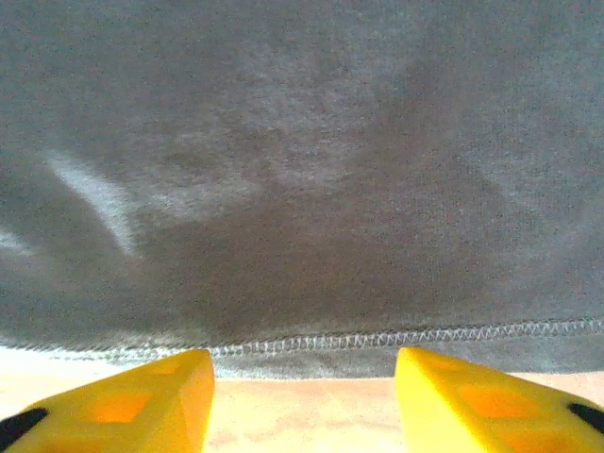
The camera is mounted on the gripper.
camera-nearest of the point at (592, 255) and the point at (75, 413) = The point at (75, 413)
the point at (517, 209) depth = 0.085 m
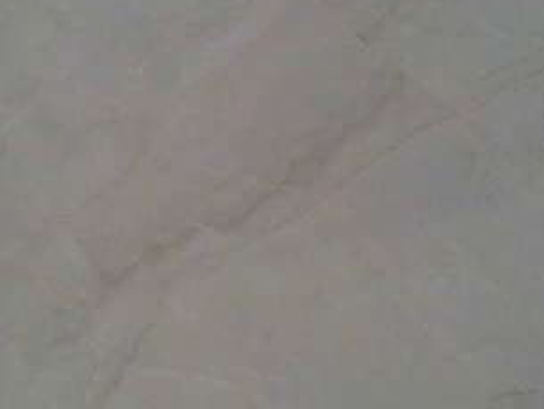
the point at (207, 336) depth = 0.271 m
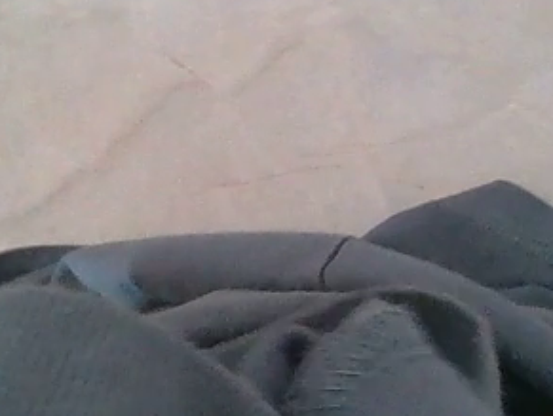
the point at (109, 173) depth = 0.379 m
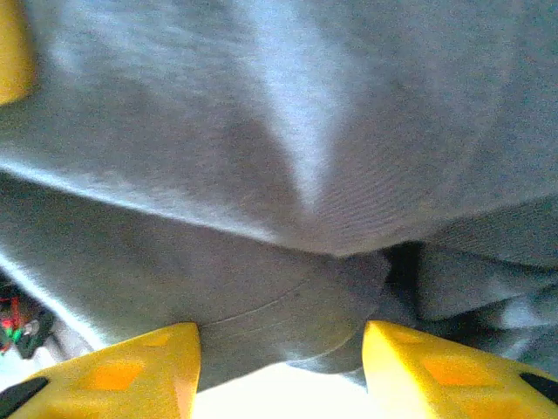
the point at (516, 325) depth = 0.092 m
